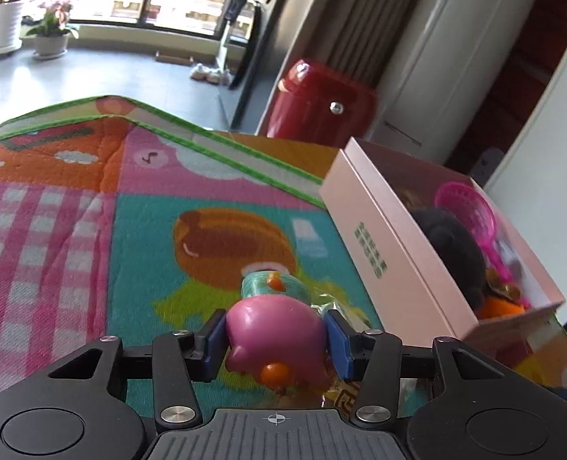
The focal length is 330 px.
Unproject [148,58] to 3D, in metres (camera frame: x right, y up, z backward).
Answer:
(-1.001, 1.299, -2.106)

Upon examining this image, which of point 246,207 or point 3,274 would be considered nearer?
point 3,274

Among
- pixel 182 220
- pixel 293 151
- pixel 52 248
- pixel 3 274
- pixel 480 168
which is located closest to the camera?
pixel 3 274

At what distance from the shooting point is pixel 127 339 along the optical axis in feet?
0.488

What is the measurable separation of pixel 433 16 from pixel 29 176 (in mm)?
1027

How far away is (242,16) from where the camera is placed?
1842 mm

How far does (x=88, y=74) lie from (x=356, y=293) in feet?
7.049

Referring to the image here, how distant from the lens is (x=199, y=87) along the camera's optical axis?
6.306 ft

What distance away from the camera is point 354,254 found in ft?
0.853

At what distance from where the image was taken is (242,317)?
0.123 m

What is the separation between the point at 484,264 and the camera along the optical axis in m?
0.229

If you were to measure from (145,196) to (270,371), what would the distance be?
171mm

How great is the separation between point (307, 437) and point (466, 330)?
0.467ft

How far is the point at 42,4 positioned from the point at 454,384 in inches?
107.25

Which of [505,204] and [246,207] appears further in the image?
[505,204]

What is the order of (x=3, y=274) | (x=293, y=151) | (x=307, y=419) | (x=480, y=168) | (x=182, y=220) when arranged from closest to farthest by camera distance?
(x=307, y=419), (x=3, y=274), (x=182, y=220), (x=293, y=151), (x=480, y=168)

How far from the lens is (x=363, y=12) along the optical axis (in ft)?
2.824

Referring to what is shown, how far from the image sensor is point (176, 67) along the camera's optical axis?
211.3 cm

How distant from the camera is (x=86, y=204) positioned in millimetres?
203

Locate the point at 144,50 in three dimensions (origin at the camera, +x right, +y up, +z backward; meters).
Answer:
(-1.076, 1.412, -2.158)

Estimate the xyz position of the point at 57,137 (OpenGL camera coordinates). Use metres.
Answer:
(-0.204, 0.086, -0.242)

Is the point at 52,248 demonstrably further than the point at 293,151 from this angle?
No

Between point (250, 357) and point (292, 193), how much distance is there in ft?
0.675
